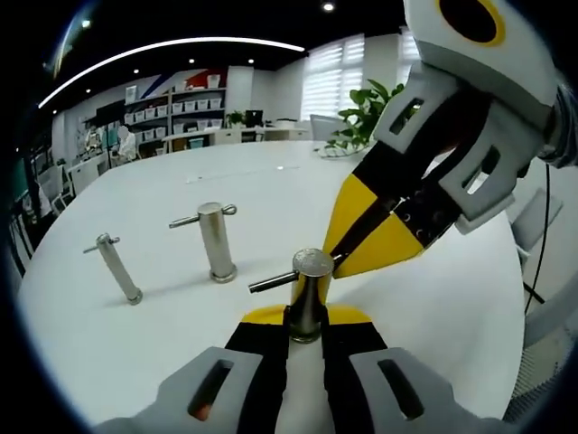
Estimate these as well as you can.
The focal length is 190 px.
1. Pick the nearer of the surface at (319, 95) and the surface at (407, 116).
the surface at (407, 116)
2. Along the viewing direction, how far away is the cotter at (272, 283)?
about 79 mm
3. Can you measure the surface at (187, 89) to the cotter at (272, 283)?
about 5397 mm
4. Estimate the camera's range to the surface at (338, 94).
about 2851 mm
5. how far is it the surface at (319, 95) to the surface at (359, 198)
about 4055 mm
6. distance from camera to the surface at (290, 367)?
about 91 mm
